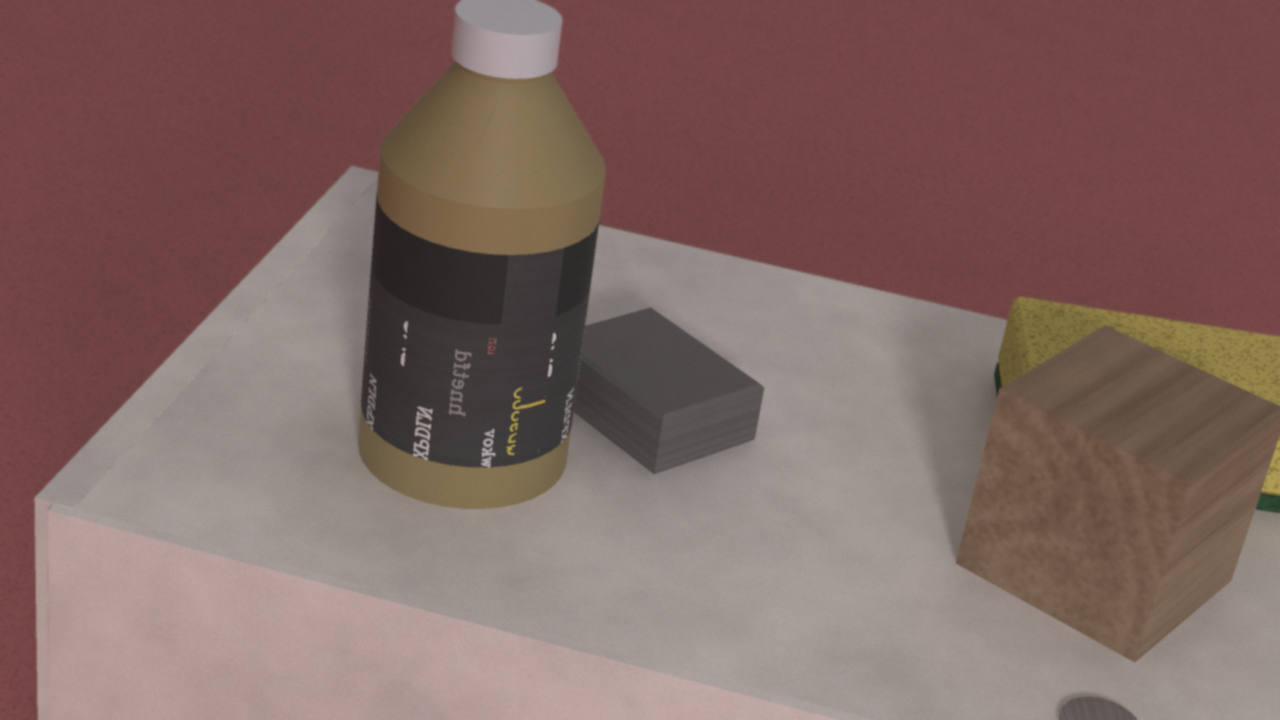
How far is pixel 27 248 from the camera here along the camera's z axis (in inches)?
67.21

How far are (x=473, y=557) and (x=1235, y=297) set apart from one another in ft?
4.725

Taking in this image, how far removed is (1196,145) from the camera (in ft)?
7.307

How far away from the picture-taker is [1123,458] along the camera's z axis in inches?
23.30

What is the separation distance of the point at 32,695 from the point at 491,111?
778mm

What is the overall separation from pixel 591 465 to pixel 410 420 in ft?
0.224

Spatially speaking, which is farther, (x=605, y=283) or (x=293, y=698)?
(x=605, y=283)

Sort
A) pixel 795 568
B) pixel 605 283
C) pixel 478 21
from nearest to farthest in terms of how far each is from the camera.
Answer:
pixel 478 21 < pixel 795 568 < pixel 605 283

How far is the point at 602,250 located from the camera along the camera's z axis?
793mm

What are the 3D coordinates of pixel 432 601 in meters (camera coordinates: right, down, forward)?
(-0.058, 0.068, 0.593)

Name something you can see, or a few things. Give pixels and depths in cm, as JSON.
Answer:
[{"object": "bottle", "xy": [481, 271], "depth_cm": 59.4}]

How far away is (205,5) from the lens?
7.228 ft

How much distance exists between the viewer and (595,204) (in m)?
0.607

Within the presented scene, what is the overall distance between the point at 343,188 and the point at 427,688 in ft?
0.874

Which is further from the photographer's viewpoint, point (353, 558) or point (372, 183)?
point (372, 183)

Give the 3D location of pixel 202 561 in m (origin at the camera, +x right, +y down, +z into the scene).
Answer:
(-0.124, 0.057, 0.600)

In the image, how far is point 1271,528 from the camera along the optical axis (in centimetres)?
68.4

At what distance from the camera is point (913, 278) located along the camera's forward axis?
73.60 inches
